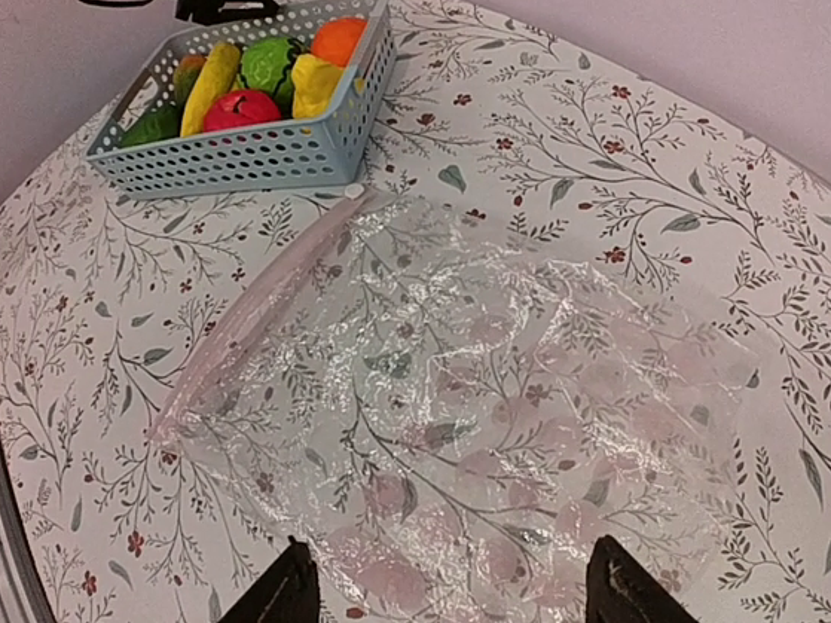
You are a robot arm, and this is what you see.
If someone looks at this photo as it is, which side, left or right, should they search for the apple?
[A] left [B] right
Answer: A
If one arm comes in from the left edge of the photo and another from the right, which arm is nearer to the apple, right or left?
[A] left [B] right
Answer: A
